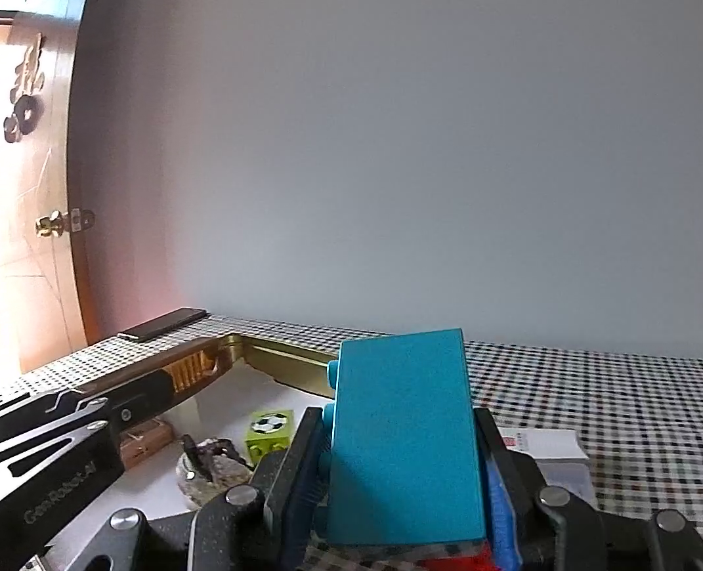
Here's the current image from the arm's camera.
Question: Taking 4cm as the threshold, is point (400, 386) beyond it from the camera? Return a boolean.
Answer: True

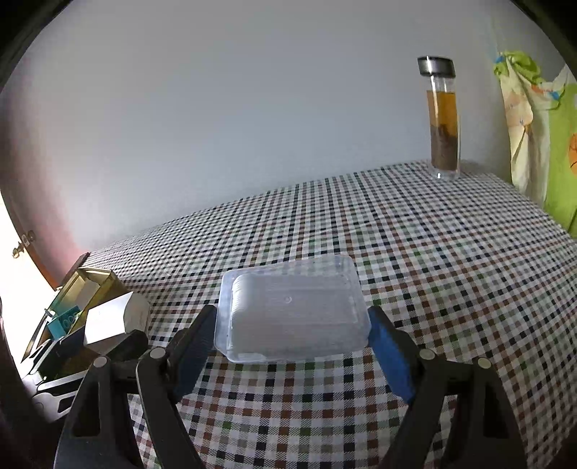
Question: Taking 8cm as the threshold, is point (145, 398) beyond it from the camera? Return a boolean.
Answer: False

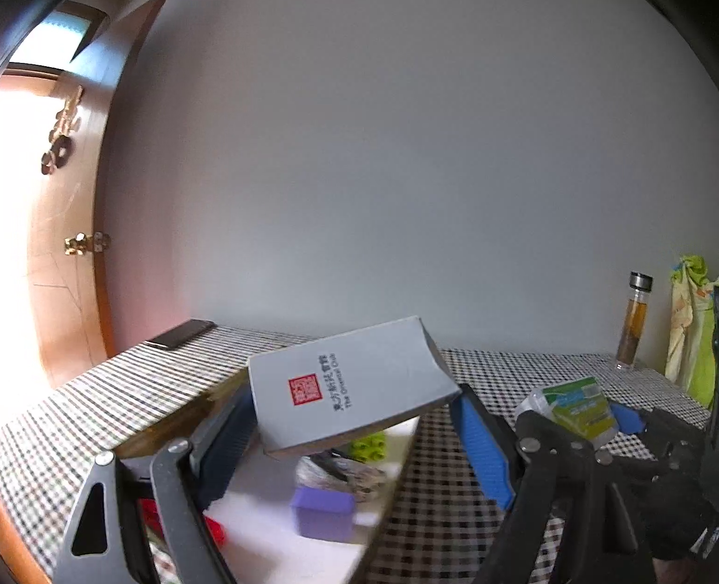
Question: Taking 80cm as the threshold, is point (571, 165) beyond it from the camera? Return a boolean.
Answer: False

